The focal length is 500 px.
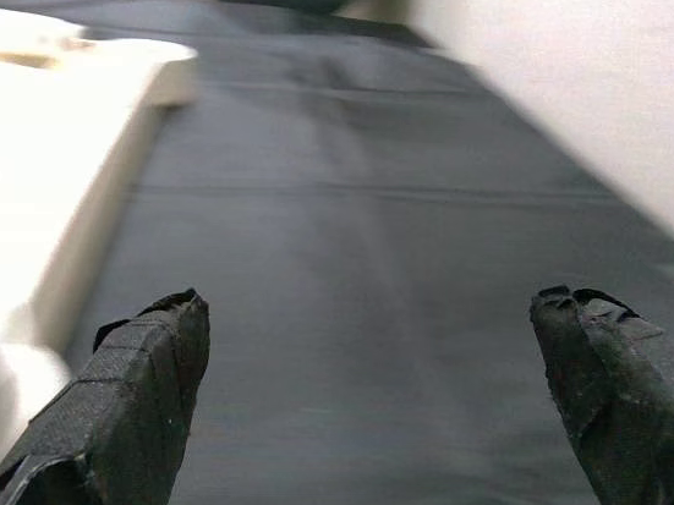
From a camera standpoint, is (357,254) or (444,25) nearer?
(357,254)

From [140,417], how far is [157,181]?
37.6 cm

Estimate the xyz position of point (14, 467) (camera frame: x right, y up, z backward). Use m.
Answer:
(-0.039, -0.026, -0.058)

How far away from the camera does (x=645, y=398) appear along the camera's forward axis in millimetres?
71

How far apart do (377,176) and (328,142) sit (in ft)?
0.286

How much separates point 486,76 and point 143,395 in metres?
0.871

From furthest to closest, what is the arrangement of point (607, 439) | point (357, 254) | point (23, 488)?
point (357, 254) > point (607, 439) > point (23, 488)

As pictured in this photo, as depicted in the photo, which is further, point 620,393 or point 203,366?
point 203,366

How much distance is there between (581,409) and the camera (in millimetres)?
83

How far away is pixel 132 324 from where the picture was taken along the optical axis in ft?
0.282

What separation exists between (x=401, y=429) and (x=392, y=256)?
0.161 metres

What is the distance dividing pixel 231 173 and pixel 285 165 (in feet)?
0.193

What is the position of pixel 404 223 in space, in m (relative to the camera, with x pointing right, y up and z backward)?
(0.058, 0.025, -0.429)

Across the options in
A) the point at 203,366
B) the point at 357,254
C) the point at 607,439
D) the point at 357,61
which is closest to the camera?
the point at 607,439

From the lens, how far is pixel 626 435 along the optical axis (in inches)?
2.86

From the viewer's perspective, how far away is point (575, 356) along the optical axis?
3.40 inches

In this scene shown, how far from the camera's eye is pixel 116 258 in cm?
32.0

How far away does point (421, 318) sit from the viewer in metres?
0.326

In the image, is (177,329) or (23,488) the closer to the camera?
(23,488)

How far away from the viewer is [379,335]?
30.7 cm

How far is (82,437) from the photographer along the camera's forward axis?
62 mm

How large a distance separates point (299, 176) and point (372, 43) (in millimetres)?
592

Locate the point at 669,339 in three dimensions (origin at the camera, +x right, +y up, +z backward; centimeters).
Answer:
(5.2, -1.4, -7.7)
